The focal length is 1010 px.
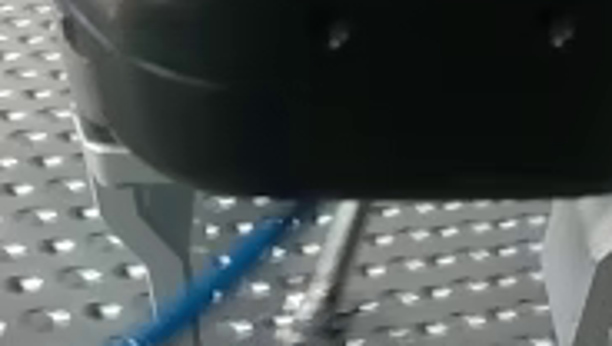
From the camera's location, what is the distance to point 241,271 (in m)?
0.27

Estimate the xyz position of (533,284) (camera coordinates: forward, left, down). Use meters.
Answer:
(0.310, -0.070, 0.034)

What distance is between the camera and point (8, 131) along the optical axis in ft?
1.00

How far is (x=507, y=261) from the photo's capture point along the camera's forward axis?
319mm

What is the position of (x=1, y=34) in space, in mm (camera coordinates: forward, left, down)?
(367, 108, -49)

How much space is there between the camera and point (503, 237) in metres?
0.33

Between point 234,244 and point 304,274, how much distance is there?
21 millimetres

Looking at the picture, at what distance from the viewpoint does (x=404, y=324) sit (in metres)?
0.27

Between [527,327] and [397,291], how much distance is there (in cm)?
3.9

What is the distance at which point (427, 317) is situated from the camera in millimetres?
277

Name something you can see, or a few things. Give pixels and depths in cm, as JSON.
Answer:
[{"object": "post", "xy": [334, 257], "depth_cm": 25.4}]

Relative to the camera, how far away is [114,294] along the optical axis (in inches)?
9.71

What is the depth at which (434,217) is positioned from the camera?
332 millimetres

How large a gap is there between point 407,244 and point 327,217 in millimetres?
26
